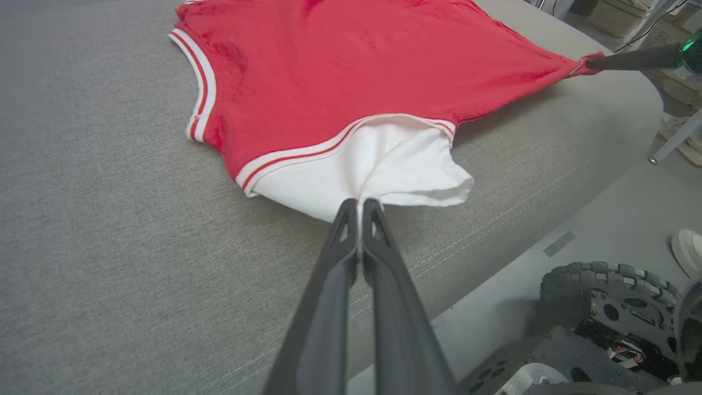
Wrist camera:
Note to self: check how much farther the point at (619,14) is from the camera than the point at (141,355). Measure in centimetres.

~169.0 centimeters.

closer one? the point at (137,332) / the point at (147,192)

The point at (137,332).

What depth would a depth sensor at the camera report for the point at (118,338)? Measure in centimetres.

~14.1 centimeters.

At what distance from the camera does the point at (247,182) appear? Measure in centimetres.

~15.6 centimeters.

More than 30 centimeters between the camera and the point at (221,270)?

Nope.

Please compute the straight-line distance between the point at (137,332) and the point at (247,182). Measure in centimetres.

~10.4 centimeters.

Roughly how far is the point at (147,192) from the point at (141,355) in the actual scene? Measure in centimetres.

~9.9 centimeters.

